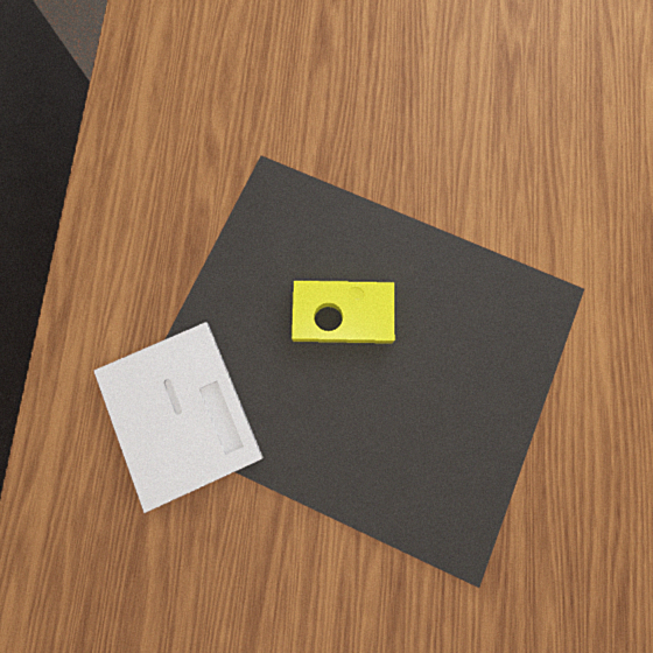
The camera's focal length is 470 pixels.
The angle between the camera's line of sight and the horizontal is 79°.
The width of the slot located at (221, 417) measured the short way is 20 millimetres.
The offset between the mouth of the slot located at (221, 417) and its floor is 5 millimetres.
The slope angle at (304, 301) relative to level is 0°.
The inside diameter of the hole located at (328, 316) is 30 millimetres.
